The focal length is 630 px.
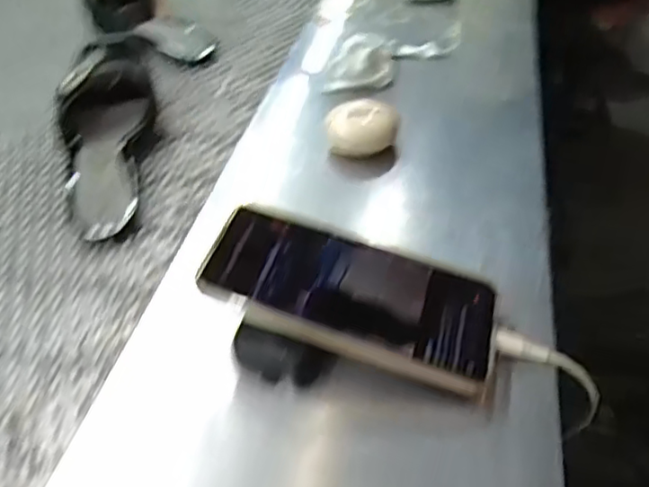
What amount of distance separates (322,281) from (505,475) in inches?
5.32

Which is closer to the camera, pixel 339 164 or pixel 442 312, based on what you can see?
pixel 442 312

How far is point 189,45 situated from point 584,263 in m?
1.626

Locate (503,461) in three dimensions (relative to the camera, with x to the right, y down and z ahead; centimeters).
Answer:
(8.7, 10.6, 30.8)

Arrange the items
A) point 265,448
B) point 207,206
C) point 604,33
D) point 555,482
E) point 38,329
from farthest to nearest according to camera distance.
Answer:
point 604,33 > point 207,206 > point 38,329 > point 265,448 > point 555,482

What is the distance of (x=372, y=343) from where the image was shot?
332 millimetres

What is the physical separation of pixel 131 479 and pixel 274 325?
10.9 cm

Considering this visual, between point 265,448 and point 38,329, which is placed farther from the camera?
point 38,329

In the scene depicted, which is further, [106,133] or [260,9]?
[260,9]

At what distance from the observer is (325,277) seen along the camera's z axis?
1.159 feet

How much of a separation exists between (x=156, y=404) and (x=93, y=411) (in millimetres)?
39

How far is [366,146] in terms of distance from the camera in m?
0.494

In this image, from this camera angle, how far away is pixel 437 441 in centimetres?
31.9

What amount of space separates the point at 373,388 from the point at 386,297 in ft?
0.164

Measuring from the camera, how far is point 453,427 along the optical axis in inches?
12.70

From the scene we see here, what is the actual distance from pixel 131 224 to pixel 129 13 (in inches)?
13.27

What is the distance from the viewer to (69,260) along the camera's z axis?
1.530ft

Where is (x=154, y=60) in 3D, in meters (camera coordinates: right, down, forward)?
(-0.174, -0.186, 0.645)

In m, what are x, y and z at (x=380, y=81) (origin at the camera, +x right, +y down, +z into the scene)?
(0.051, -0.148, 0.575)

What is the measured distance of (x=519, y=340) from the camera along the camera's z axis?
1.157ft

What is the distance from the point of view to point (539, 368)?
35.0 centimetres

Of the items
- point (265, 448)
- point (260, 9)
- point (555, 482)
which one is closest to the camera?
point (555, 482)

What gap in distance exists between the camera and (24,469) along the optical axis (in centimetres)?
34.3
